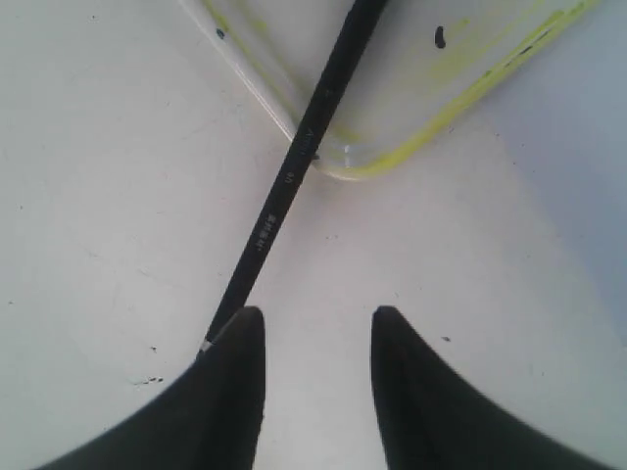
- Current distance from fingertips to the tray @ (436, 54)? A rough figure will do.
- Approximately 7in
